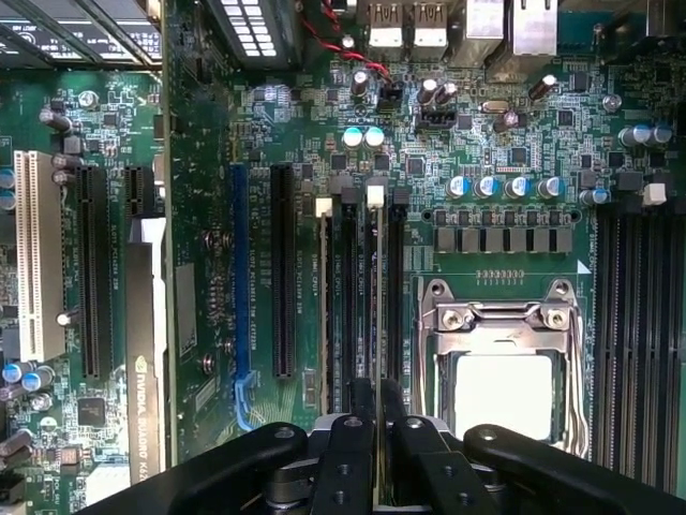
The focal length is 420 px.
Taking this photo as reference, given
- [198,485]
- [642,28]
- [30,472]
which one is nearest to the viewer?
[198,485]

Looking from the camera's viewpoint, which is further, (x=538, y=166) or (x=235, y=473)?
(x=538, y=166)

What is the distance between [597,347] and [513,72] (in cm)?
12.6

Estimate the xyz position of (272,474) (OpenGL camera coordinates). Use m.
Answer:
(-0.015, -0.047, -0.093)

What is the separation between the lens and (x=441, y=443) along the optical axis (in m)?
0.100

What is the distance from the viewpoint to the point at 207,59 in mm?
140

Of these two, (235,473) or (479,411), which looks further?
(479,411)

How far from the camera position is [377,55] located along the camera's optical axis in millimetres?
175

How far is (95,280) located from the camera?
0.176 meters

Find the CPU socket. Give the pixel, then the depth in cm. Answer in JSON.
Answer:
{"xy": [503, 392], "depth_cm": 18.2}

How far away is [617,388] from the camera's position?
18.9 cm

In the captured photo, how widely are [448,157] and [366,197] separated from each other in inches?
1.65

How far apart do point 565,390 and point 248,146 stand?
0.176 m

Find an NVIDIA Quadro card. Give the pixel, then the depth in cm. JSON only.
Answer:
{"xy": [143, 366], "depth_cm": 11.6}

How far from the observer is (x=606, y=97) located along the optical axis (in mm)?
184

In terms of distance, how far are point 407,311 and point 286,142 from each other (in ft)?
0.298

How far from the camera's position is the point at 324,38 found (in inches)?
6.75

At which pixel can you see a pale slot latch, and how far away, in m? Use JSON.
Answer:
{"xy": [375, 197], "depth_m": 0.165}

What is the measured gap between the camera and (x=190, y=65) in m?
0.126

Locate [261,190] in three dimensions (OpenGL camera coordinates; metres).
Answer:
(-0.035, 0.031, -0.184)
